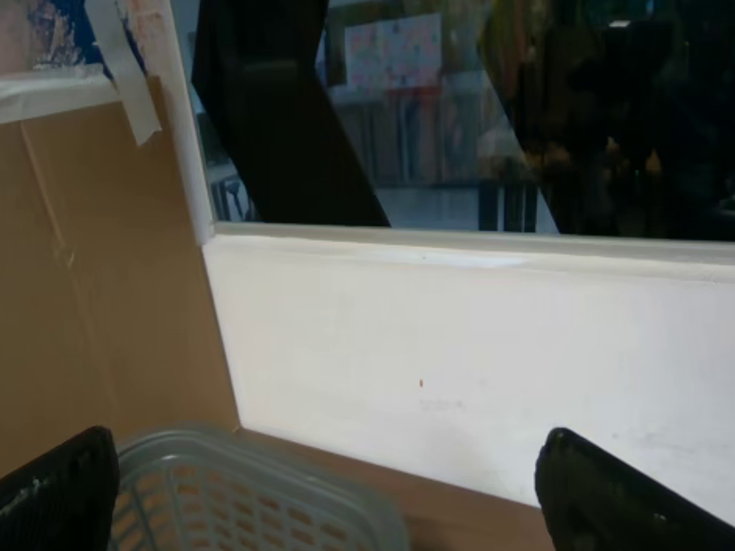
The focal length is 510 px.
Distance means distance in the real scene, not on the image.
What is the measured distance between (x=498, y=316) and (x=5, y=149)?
58.0 centimetres

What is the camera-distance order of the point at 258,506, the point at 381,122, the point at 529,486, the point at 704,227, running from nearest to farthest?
the point at 258,506 < the point at 704,227 < the point at 381,122 < the point at 529,486

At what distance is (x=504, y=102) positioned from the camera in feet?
1.870

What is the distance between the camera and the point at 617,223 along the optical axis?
0.578 metres

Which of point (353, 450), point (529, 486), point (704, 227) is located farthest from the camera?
point (353, 450)

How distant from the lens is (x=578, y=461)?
0.083 meters

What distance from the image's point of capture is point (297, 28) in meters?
0.629

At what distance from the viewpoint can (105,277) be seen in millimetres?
614

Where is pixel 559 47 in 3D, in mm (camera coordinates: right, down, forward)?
(194, -231, 530)

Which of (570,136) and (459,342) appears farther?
(459,342)

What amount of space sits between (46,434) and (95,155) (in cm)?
33.6

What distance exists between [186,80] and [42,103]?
234 millimetres

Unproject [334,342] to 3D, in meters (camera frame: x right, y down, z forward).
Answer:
(-0.050, 0.100, 0.752)

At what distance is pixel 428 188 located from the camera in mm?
643

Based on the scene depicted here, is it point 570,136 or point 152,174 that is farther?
point 152,174

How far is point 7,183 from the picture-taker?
492 mm

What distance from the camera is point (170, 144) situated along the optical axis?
69.4 centimetres

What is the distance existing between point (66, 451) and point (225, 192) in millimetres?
737

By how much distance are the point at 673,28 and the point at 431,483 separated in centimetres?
63.7

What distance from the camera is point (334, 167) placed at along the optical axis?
2.243ft

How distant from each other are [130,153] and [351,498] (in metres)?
0.503

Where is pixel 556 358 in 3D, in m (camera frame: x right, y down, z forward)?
(0.225, 0.099, 0.627)

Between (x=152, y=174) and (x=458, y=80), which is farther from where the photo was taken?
(x=152, y=174)
